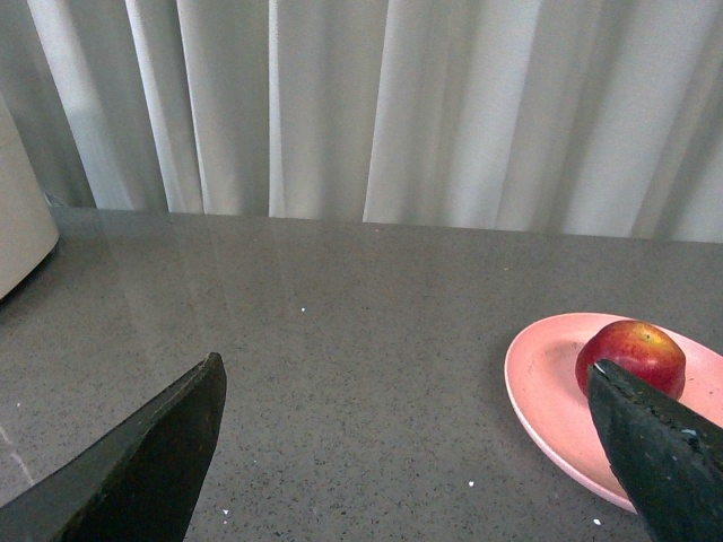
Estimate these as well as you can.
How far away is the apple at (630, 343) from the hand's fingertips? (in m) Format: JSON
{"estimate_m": 0.334}

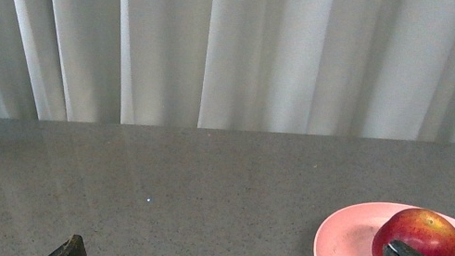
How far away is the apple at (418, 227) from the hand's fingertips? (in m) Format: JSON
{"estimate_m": 0.335}

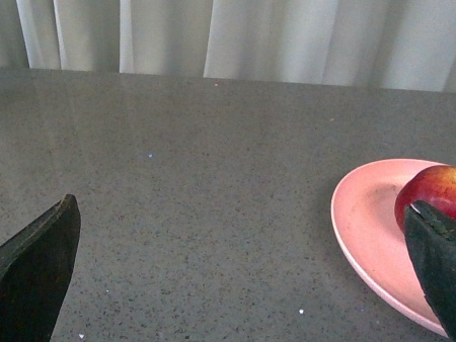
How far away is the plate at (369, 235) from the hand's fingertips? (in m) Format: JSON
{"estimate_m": 0.354}

